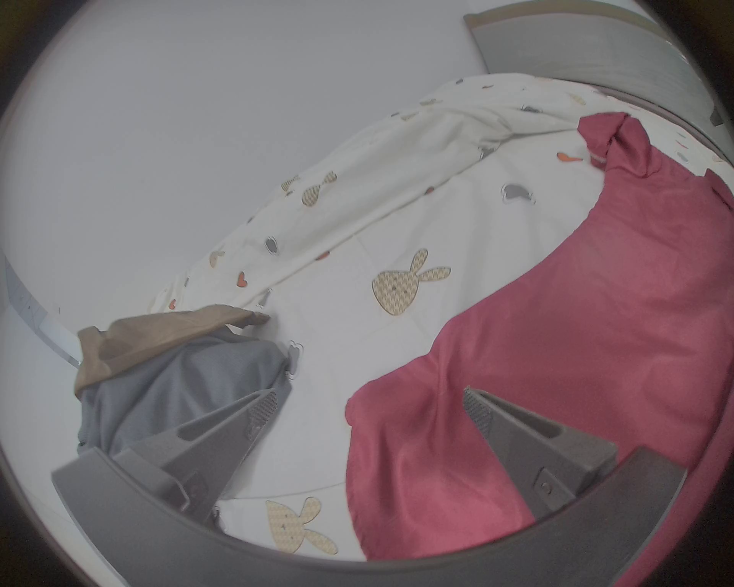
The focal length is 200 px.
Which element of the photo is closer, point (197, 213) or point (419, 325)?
point (419, 325)

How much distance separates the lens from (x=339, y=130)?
0.604m

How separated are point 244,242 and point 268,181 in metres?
0.347

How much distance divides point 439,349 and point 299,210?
13.44 inches

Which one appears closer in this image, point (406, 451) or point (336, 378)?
point (406, 451)

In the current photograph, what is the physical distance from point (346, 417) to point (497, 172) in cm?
35.7

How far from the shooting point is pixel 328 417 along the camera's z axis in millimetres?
159

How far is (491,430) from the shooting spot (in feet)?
0.201

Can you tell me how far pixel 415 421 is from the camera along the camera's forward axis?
0.385 ft

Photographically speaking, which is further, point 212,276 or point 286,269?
point 212,276

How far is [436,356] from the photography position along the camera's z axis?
140mm

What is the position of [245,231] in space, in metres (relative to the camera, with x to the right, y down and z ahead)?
(-0.328, -0.171, 0.474)

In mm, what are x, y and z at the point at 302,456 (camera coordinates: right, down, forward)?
(-59, 148, 146)

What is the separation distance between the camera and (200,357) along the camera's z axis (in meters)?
0.169

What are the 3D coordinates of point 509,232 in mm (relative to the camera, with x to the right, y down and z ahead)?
(144, -62, 169)

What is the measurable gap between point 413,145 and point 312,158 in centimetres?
52.9

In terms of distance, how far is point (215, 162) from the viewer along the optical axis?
52.3 cm

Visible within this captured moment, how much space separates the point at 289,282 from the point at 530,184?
39.8cm

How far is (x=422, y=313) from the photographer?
0.173 metres

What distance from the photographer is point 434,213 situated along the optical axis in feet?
0.807

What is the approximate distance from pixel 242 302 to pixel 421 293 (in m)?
0.397

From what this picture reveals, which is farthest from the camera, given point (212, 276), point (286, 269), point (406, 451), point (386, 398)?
point (212, 276)

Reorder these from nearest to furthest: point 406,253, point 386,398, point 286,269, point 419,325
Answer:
1. point 386,398
2. point 419,325
3. point 406,253
4. point 286,269
